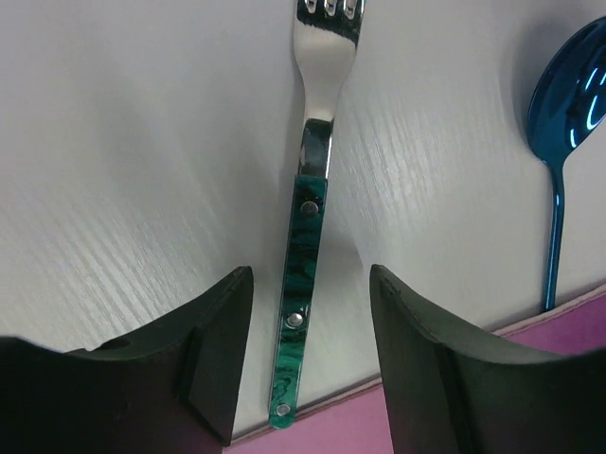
Prompt: What's the horizontal direction, as seen in this image, that the spoon near (566,109) should be moved to line up with the gripper?
Response: Left

Prompt: Where is the purple-pink placemat near (350,425) relative to the spoon near (566,109) in the image, left or right?
Response: Left

Prompt: Toward the spoon near (566,109) in the image: is the purple-pink placemat near (350,425) moved up or down?
Response: Up

Prompt: So if the arm pushes the gripper 80mm forward, do the fingertips end up past the spoon near (566,109) or not? True or false?
Response: True

